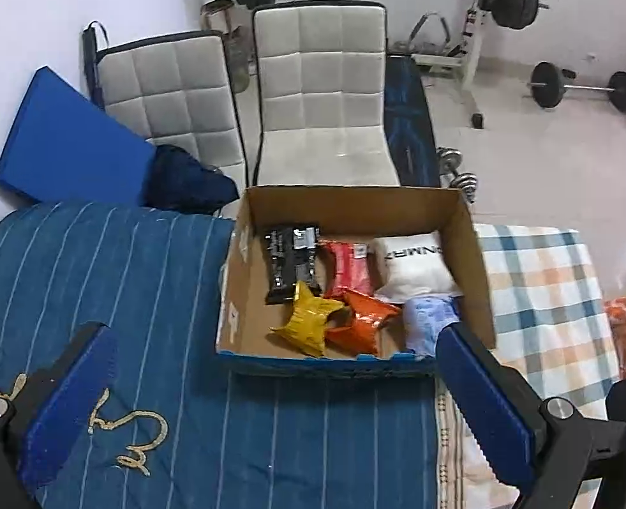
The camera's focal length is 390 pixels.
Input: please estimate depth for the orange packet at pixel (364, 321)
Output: 501 mm.
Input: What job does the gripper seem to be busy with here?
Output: packing or unpacking packets
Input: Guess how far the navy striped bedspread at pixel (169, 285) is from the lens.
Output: 564 mm.
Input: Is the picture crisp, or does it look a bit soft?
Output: It's evenly lit but a bit soft, with fine details and lettering slightly blurred.
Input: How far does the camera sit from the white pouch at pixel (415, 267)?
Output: 529 mm.
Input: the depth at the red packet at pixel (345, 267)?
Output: 558 mm.
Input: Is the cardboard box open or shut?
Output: open at the top
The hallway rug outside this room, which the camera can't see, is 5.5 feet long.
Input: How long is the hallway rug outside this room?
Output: The hallway rug is 5.5 feet long.
